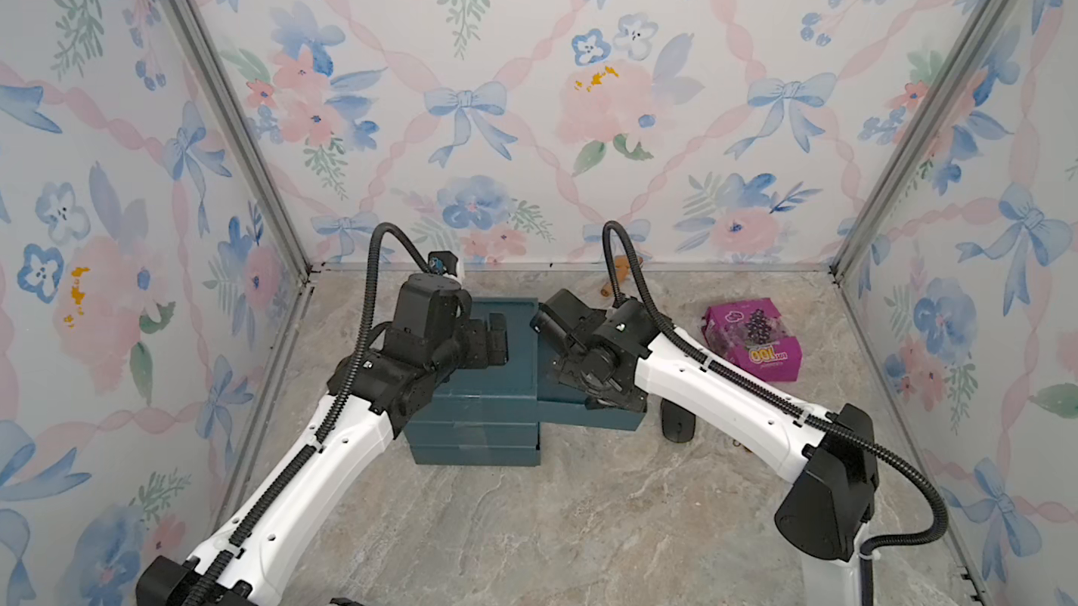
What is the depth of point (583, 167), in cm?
108.9
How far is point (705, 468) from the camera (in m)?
0.947
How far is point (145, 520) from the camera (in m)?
0.780
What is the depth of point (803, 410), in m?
0.514
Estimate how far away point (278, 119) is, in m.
1.003
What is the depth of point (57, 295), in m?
0.617
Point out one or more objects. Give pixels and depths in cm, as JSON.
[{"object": "teal drawer cabinet", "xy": [482, 418], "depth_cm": 81.9}]
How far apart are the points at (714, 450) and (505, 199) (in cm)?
62.5
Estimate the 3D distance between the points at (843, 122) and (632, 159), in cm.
37.7
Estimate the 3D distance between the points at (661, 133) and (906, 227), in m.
0.504
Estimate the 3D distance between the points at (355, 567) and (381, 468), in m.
0.158
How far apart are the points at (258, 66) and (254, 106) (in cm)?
7.5
